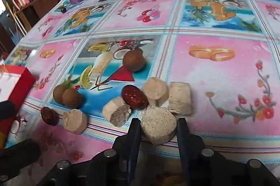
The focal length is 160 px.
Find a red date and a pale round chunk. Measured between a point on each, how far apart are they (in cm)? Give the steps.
Red date: at (134, 97), depth: about 13.6 cm
Pale round chunk: at (158, 130), depth: about 11.2 cm
Difference across the image: about 3.0 cm
Depth difference = 13.6 - 11.2 = 2.4 cm
Total distance = sqrt(difference across the image^2 + depth difference^2) = sqrt(3.0^2 + 2.4^2) = 3.8 cm
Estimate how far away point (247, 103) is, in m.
0.13
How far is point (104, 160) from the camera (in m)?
0.07
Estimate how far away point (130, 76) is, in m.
0.17
